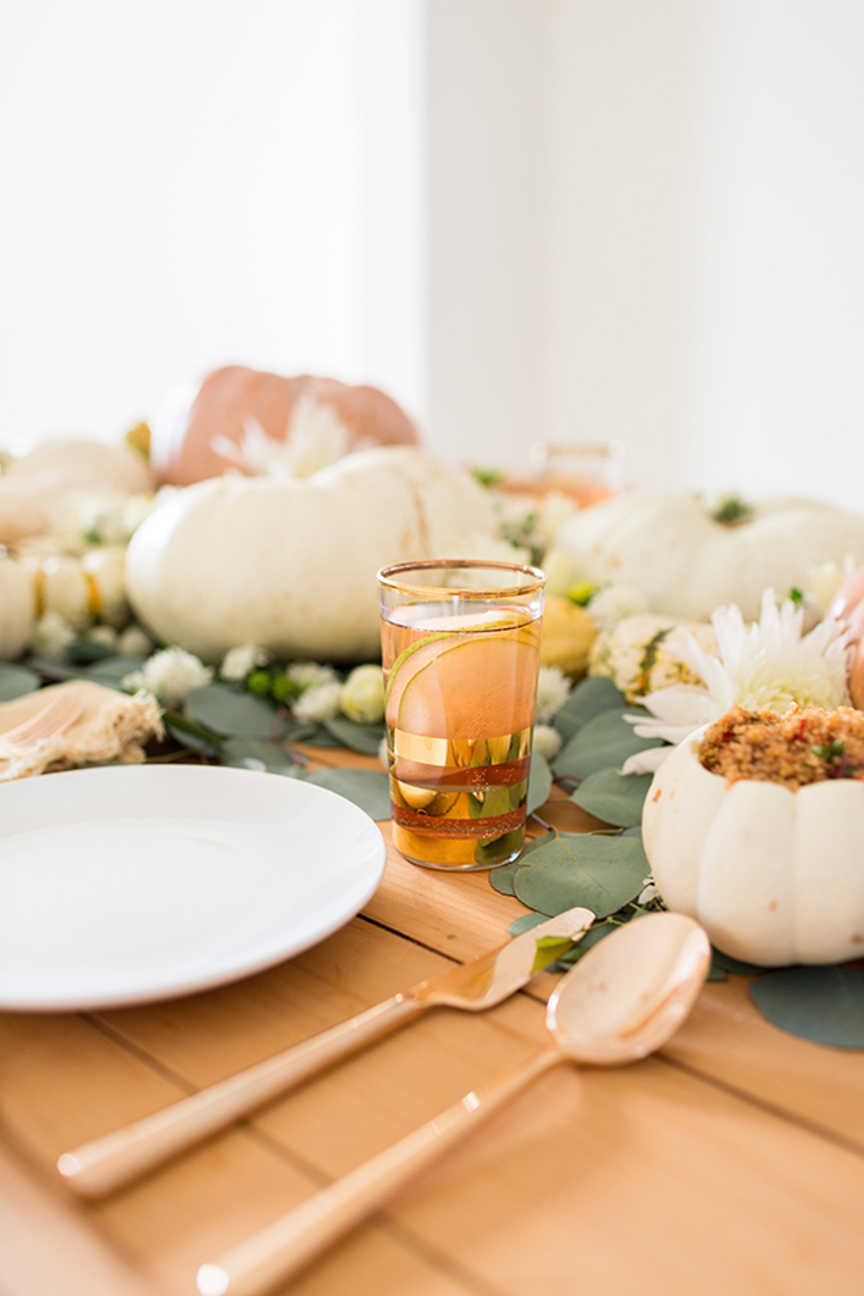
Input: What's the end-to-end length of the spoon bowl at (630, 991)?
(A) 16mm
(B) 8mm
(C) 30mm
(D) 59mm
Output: (D) 59mm
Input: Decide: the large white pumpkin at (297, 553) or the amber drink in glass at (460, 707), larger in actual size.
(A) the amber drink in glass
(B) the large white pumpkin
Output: (B) the large white pumpkin
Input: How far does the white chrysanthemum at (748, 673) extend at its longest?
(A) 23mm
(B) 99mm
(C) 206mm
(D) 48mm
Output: (B) 99mm
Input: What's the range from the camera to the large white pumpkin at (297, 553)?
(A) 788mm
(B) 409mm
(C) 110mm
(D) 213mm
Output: (A) 788mm
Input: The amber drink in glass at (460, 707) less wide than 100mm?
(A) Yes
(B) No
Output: (A) Yes
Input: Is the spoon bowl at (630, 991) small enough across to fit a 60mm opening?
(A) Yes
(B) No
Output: (A) Yes
